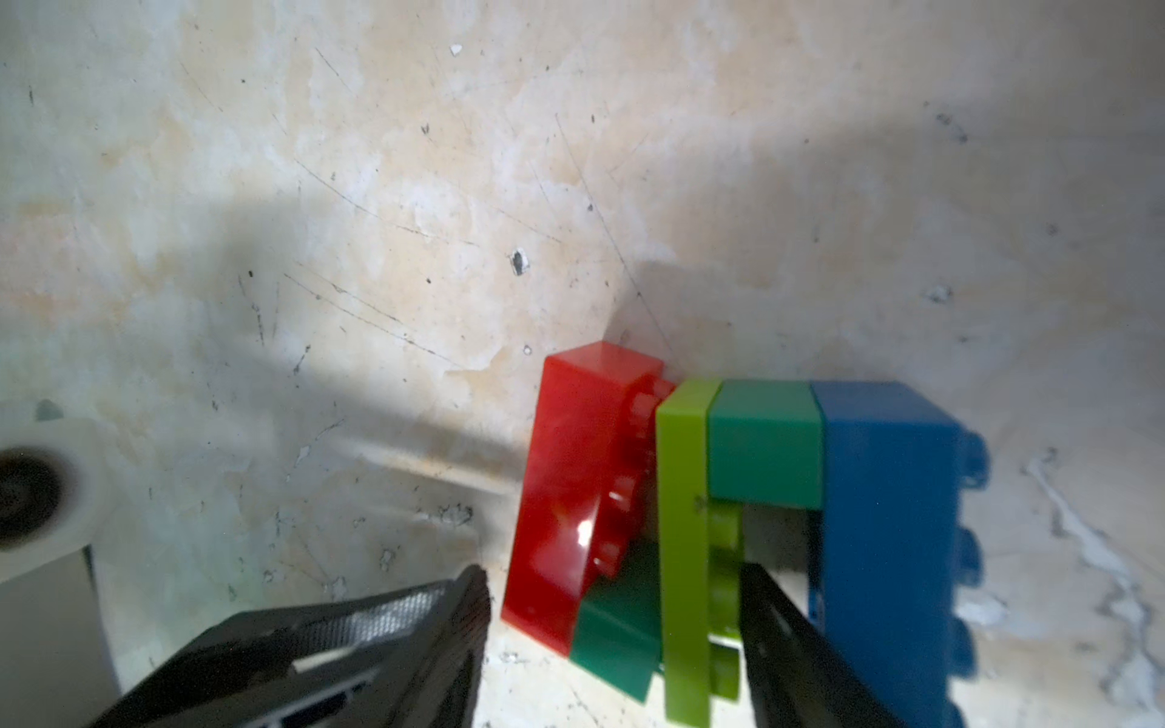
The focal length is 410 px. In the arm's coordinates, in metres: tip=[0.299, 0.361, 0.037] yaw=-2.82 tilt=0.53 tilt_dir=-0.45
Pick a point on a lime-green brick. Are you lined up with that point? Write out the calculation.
Lime-green brick: at (684, 535)
Going straight down, the gripper lands at: (603, 587)
Offset right in the image ≈ 0.020 m
Offset up in the image ≈ 0.020 m
Image right, in the arm's axes = (cos(yaw), sin(yaw)) = (cos(-2.82), sin(-2.82)) = (-0.949, -0.316)
Image up, in the arm's axes = (-sin(yaw), cos(yaw)) = (0.316, -0.949)
Move = offset right × image right + offset up × image up = 0.020 × (-0.949, -0.316) + 0.020 × (0.316, -0.949) = (-0.013, -0.025) m
Goal = tip + move = (0.299, 0.361) + (-0.013, -0.025) = (0.286, 0.336) m
Distance to move = √((-0.013)² + (-0.025)²) = 0.028 m
Lined up (within 0.02 m)? 0.028 ≥ 0.02, so no
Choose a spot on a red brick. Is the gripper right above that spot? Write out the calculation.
Red brick: at (567, 491)
Going straight down, the gripper lands at: (603, 587)
Offset right in the image ≈ -0.007 m
Offset up in the image ≈ 0.022 m
Image right, in the arm's axes = (cos(yaw), sin(yaw)) = (cos(-2.82), sin(-2.82)) = (-0.949, -0.316)
Image up, in the arm's axes = (-sin(yaw), cos(yaw)) = (0.316, -0.949)
Move = offset right × image right + offset up × image up = -0.007 × (-0.949, -0.316) + 0.022 × (0.316, -0.949) = (0.014, -0.019) m
Goal = tip + move = (0.299, 0.361) + (0.014, -0.019) = (0.313, 0.342) m
Distance to move = √(0.014² + (-0.019)²) = 0.024 m
Lined up (within 0.02 m)? 0.024 ≥ 0.02, so no
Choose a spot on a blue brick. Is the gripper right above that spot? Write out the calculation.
Blue brick: at (895, 535)
Going straight down, the gripper lands at: (603, 587)
Offset right in the image ≈ 0.053 m
Offset up in the image ≈ 0.028 m
Image right, in the arm's axes = (cos(yaw), sin(yaw)) = (cos(-2.82), sin(-2.82)) = (-0.949, -0.316)
Image up, in the arm's axes = (-sin(yaw), cos(yaw)) = (0.316, -0.949)
Move = offset right × image right + offset up × image up = 0.053 × (-0.949, -0.316) + 0.028 × (0.316, -0.949) = (-0.041, -0.043) m
Goal = tip + move = (0.299, 0.361) + (-0.041, -0.043) = (0.258, 0.318) m
Distance to move = √((-0.041)² + (-0.043)²) = 0.059 m
Lined up (within 0.02 m)? 0.059 ≥ 0.02, so no
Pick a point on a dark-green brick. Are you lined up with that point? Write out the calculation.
Dark-green brick: at (766, 441)
Going straight down, the gripper lands at: (603, 587)
Offset right in the image ≈ 0.034 m
Offset up in the image ≈ 0.038 m
Image right, in the arm's axes = (cos(yaw), sin(yaw)) = (cos(-2.82), sin(-2.82)) = (-0.949, -0.316)
Image up, in the arm's axes = (-sin(yaw), cos(yaw)) = (0.316, -0.949)
Move = offset right × image right + offset up × image up = 0.034 × (-0.949, -0.316) + 0.038 × (0.316, -0.949) = (-0.020, -0.047) m
Goal = tip + move = (0.299, 0.361) + (-0.020, -0.047) = (0.279, 0.314) m
Distance to move = √((-0.020)² + (-0.047)²) = 0.051 m
Lined up (within 0.02 m)? 0.051 ≥ 0.02, so no
